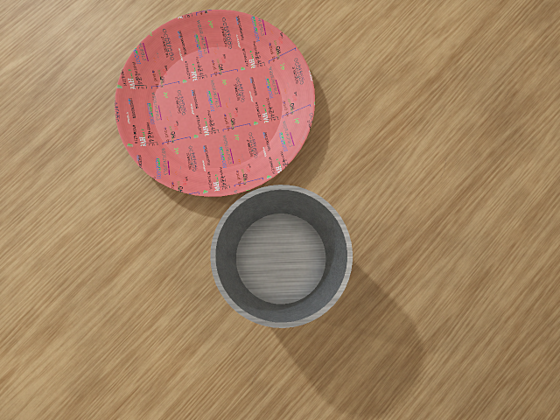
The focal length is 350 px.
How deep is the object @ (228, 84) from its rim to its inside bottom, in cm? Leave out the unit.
1.4
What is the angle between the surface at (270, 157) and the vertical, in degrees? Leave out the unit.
65
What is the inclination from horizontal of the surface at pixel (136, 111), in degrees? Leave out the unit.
25
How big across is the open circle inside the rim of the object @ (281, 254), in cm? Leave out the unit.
8.8
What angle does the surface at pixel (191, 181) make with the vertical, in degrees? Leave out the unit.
64
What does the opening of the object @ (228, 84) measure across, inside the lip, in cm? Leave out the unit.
17.7
